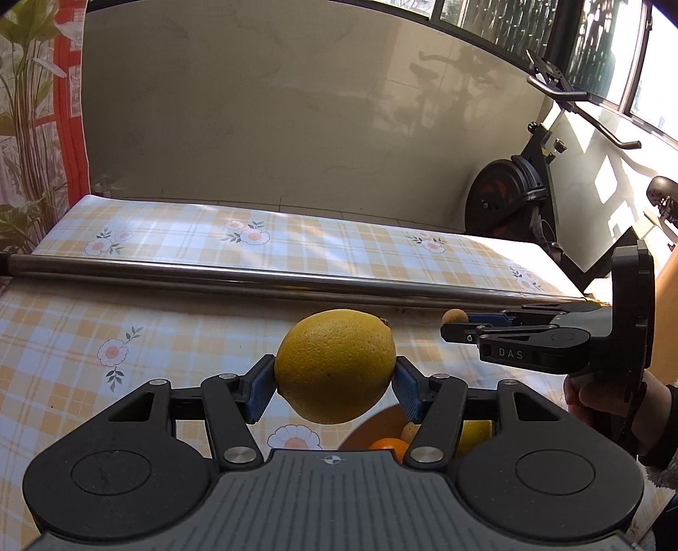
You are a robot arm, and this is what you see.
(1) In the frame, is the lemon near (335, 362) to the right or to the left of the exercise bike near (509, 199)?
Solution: left
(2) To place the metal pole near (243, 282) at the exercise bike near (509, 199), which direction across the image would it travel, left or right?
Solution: right
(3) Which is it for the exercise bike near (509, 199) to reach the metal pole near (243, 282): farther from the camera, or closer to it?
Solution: closer
